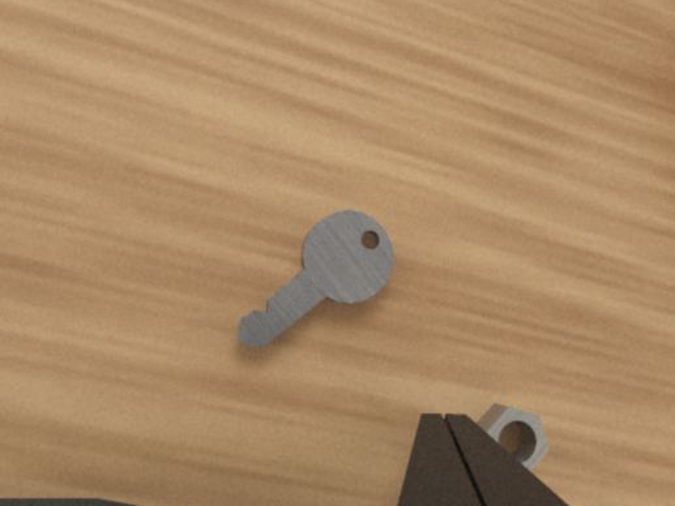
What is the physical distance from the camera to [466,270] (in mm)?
140

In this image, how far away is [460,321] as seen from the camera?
138 millimetres

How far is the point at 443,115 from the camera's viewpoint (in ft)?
0.465

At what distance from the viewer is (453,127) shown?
0.466 feet

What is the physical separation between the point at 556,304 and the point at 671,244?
3.5cm

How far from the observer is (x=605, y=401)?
0.471 ft

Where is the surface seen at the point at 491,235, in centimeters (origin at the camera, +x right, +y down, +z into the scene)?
(3.5, -0.4, 14.1)

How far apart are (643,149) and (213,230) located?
0.340 feet

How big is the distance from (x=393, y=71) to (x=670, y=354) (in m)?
0.093

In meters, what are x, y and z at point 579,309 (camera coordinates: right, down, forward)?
(0.055, 0.013, 0.144)

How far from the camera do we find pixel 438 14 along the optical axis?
144 mm

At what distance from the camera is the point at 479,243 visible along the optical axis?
0.462 feet

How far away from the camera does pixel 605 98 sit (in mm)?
151

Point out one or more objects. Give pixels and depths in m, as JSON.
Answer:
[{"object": "nut", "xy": [528, 429], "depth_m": 0.135}, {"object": "key", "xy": [325, 274], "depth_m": 0.130}]
